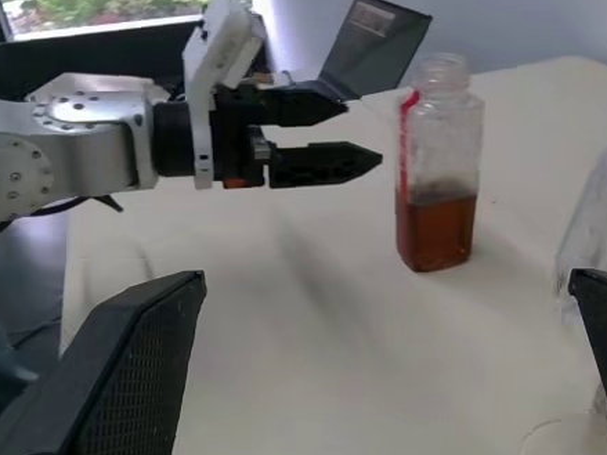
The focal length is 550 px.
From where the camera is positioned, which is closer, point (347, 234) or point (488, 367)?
point (488, 367)

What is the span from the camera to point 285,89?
1.188 feet

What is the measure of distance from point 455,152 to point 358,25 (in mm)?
874

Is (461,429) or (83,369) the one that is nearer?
(83,369)

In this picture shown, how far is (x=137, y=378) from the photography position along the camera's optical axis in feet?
0.232

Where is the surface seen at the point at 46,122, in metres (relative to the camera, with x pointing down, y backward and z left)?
(-0.058, -0.306, 0.141)

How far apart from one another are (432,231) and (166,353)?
1.075 feet

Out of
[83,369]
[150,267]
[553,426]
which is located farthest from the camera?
[150,267]

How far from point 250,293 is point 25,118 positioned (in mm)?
185

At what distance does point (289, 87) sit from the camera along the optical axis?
0.364m

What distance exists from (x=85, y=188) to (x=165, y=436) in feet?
0.873

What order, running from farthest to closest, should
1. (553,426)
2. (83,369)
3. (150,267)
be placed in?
1. (150,267)
2. (553,426)
3. (83,369)

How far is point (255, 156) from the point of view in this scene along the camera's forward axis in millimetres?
325

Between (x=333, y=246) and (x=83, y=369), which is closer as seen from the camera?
(x=83, y=369)

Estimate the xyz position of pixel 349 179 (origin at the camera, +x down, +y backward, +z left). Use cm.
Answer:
(-3.1, -34.6, -2.9)

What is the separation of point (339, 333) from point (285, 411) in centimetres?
6.9

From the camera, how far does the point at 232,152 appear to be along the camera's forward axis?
33.4cm

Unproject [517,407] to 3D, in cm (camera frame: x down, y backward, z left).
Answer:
(10.0, -29.4, -11.9)

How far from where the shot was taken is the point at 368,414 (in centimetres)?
30.2

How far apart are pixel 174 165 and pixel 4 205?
0.304ft

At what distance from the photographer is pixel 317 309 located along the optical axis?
1.257 ft

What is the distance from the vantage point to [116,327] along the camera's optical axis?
74 millimetres

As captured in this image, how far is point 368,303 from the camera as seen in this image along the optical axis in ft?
1.252
